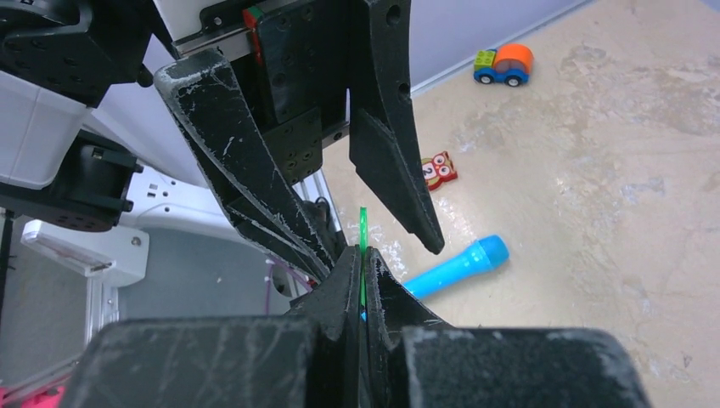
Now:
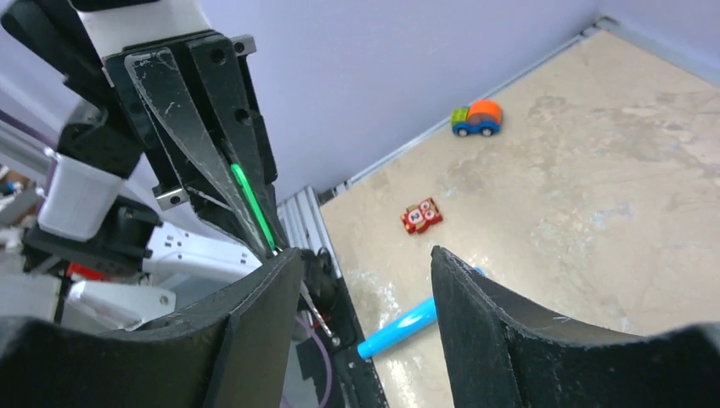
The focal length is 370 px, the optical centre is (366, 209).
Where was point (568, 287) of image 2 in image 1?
[590, 263]
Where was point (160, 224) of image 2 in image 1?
[139, 169]
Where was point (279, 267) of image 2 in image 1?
on the gripper
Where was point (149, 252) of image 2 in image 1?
[129, 204]
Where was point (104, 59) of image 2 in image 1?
moved
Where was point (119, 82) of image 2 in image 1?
moved
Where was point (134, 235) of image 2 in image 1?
[108, 182]
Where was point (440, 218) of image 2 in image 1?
[454, 176]
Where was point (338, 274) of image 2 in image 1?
[337, 227]
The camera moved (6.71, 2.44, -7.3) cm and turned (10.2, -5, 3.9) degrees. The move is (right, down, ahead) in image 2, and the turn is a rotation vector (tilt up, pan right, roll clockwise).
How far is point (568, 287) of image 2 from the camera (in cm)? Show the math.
Match in image 1: (590, 263)
Lens distortion: small
Corrected for the turn = (590, 263) rotated by (-10.2, 5, -3.9) degrees = (653, 320)
Shift in x = 653 − 568 = 85 px
Pixels from centre = 653 − 366 = 287 px
Depth = (focal length × move right − pixels from centre × move ahead) ÷ shift = (370 × 6.71 − 287 × (-7.3)) ÷ 85 = (2482.7 − (-2095.1)) ÷ 85 = 4577.8 ÷ 85 = 53.9 cm
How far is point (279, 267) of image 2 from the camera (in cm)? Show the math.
Match in image 1: it moves with the camera, so can't triangulate
Depth ≈ 11.6 cm
